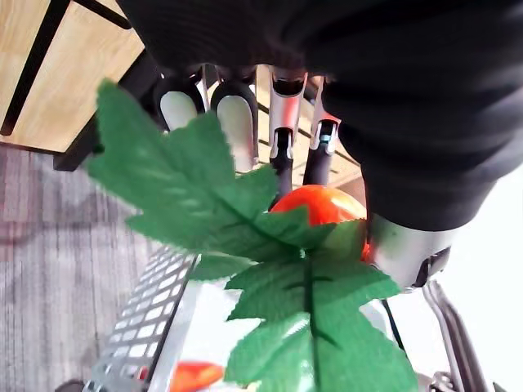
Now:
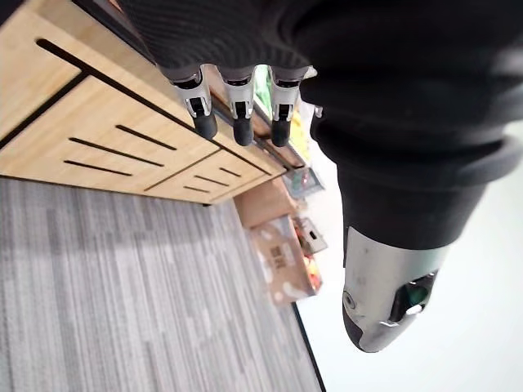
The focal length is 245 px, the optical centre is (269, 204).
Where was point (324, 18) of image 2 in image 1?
on the gripper
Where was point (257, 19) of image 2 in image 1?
on the gripper
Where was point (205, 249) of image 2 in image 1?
hidden
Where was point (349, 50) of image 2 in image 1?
on the gripper
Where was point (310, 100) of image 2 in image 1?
on the gripper
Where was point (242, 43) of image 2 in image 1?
on the gripper
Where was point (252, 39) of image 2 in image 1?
on the gripper
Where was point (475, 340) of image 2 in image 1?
out of view
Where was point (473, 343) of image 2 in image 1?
out of view
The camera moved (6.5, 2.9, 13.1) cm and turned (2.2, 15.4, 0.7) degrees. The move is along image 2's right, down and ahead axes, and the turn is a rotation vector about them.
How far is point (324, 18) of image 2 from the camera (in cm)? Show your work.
Match in image 1: it moves with the camera, so can't triangulate
Estimated depth ~ 5.1 cm
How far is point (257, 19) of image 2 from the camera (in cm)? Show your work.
Match in image 1: it moves with the camera, so can't triangulate
Estimated depth ~ 6.2 cm
